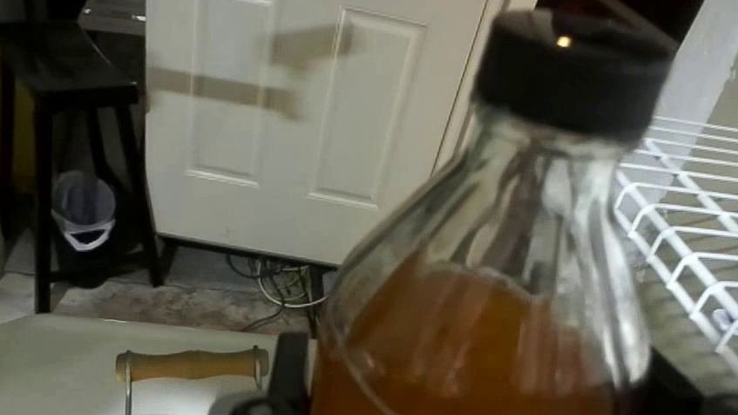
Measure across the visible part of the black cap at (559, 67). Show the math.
Real size ~ 3.1 cm
Edges: (485, 49), (659, 93)
Size in the image = sqrt((659 - 485)**2 + (93 - 49)**2) = 179 px
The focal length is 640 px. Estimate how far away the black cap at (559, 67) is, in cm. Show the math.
Depth = focal length * real size / size in the image = 640 * 3.1 / 179 = 11.1 cm
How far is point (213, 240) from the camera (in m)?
2.02
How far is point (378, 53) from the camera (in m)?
1.63
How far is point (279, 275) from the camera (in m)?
2.23
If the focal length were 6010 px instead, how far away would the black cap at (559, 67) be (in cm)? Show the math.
Depth = focal length * real size / size in the image = 6010 * 3.1 / 179 = 104.1 cm
